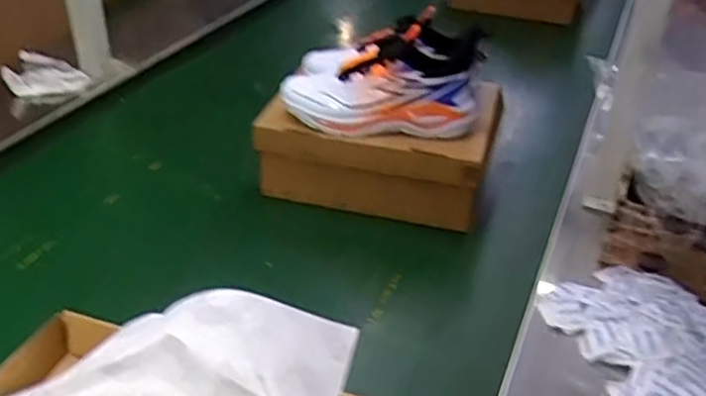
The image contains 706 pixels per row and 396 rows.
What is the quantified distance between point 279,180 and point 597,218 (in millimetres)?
455

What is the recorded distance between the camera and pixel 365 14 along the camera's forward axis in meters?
1.898

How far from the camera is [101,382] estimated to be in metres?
0.438

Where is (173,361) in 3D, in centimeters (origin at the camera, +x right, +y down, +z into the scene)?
(-11.0, 10.0, 42.4)

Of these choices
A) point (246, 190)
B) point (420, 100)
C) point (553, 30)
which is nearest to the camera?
point (420, 100)

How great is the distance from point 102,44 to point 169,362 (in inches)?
37.10

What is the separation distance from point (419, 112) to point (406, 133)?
0.033 m

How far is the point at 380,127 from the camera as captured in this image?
0.923 m

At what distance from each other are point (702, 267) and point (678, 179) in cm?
10.6

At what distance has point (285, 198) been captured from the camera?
1002mm

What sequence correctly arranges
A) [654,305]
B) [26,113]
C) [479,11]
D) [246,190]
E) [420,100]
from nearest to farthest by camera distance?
1. [654,305]
2. [420,100]
3. [246,190]
4. [26,113]
5. [479,11]

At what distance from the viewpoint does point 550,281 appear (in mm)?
816

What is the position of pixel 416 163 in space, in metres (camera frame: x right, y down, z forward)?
(0.083, -0.044, 0.897)

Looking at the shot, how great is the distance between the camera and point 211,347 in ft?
1.354

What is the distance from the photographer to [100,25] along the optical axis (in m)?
1.208

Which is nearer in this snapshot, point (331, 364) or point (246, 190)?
point (331, 364)

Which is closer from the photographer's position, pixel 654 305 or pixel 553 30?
pixel 654 305

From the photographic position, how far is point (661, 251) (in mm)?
821

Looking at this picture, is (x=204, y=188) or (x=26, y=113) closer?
(x=204, y=188)

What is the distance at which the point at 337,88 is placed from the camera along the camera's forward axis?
924 millimetres

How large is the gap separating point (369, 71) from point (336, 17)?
1120 mm

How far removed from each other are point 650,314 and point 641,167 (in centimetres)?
18.4

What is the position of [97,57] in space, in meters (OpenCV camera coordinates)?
(-0.458, -0.252, 1.248)
